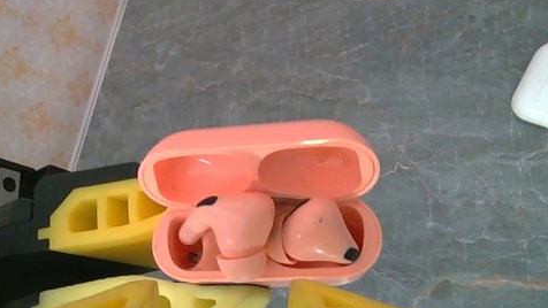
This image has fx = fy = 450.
Operator: Hey, how wide's the coral earbud near (316, 235), in m? Digits only.
Robot: 0.016
Operator: What depth does the camera see the pink case near (298, 160) at, in m? Digits only.
Robot: 0.109
